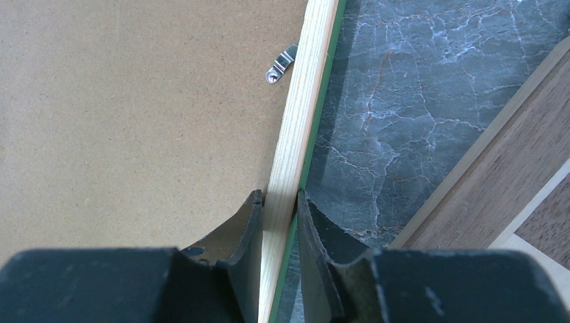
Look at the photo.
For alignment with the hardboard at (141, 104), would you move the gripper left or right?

Left

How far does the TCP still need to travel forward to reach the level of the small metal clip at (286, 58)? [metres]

0.059 m

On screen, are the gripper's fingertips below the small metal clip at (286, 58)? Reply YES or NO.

YES

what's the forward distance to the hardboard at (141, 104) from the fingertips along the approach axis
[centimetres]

6.1 cm

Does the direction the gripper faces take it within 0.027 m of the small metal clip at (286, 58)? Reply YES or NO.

NO

